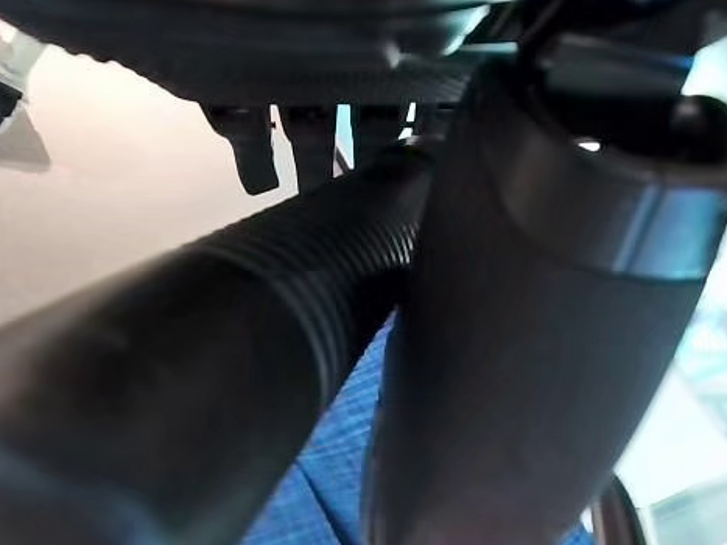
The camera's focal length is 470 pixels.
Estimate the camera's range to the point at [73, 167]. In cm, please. Roughly 68.7 centimetres from the viewpoint.
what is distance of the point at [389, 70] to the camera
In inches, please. Somewhere near 2.9 inches.
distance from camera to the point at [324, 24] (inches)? Somewhere near 2.3 inches.
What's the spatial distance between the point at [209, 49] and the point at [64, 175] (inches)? About 29.1 inches.
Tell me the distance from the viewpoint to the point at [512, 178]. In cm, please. Estimated at 5.0 centimetres.
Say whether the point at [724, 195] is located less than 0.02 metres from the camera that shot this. Nope
